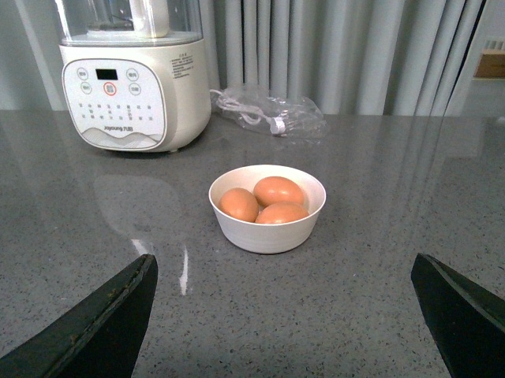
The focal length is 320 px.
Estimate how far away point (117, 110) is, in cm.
44.9
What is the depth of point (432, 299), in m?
0.09
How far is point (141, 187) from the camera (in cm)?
42.6
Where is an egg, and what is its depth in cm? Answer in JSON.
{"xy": [237, 202], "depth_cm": 31.4}
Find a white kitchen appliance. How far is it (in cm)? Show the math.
Pixel: (134, 76)
Endpoints: (62, 80), (206, 67)
Size in pixels = √((206 - 62)² + (80 - 67)²) = 145 px
Actual size ≈ 21.1 cm
Distance from the camera = focal length × actual size / size in pixels = 320 × 21.1 / 145 = 46.6 cm
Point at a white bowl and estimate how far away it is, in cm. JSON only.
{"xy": [256, 238], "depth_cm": 28.6}
